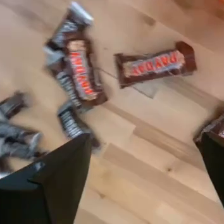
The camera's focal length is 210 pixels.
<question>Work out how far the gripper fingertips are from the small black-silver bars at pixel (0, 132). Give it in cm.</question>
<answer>29.6</answer>
